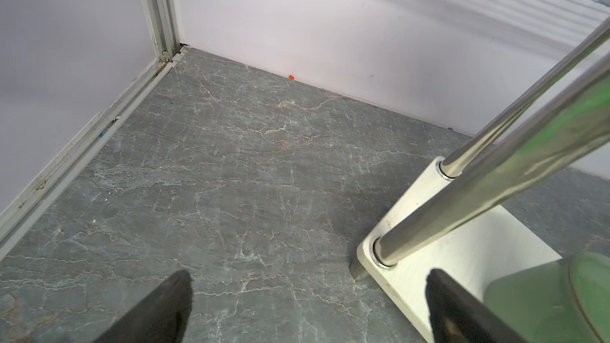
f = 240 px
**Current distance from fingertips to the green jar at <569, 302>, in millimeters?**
206 mm.

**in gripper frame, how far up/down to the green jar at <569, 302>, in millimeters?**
Down: 78 mm.

